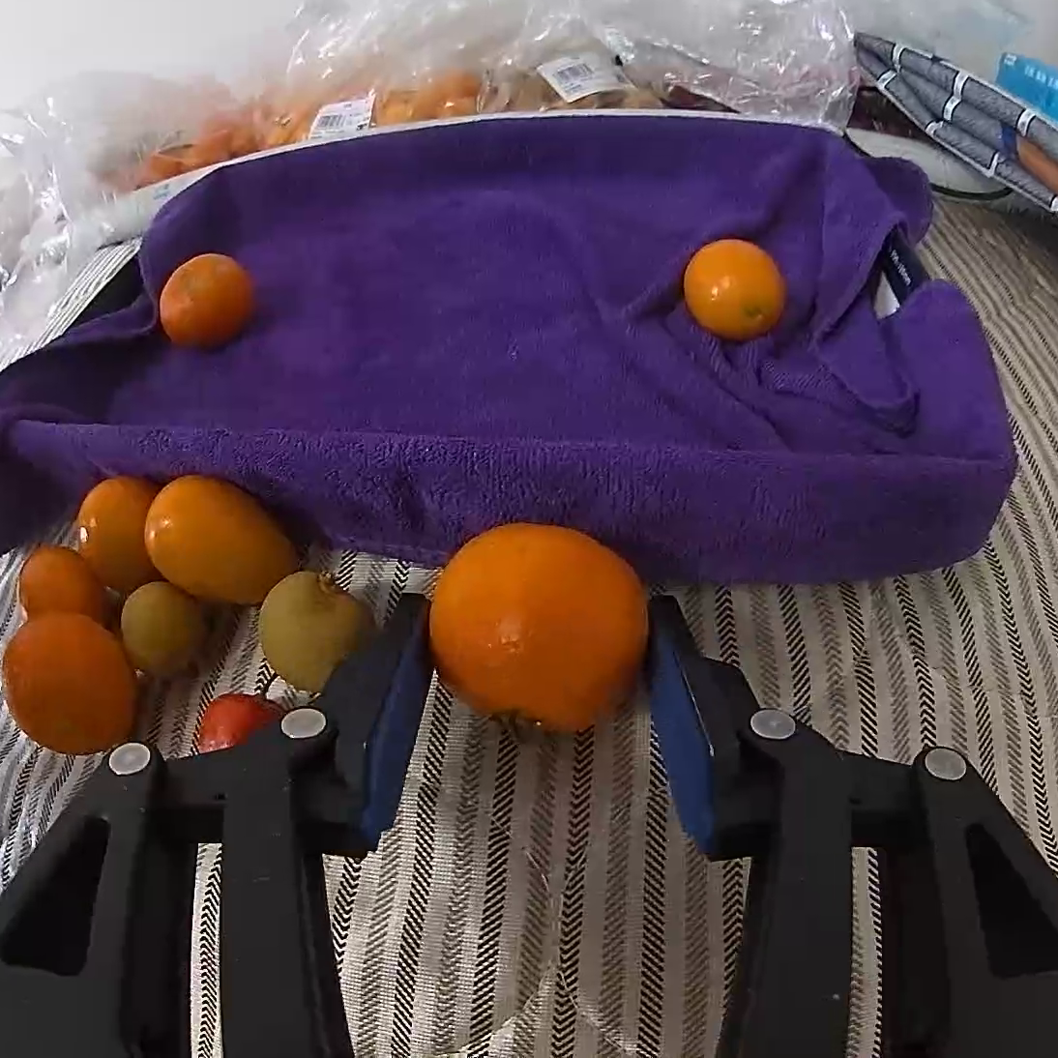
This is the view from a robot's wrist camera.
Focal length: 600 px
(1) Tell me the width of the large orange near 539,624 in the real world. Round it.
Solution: Something like 4 centimeters.
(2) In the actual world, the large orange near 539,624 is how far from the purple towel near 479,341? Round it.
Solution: It comes to 12 centimeters.
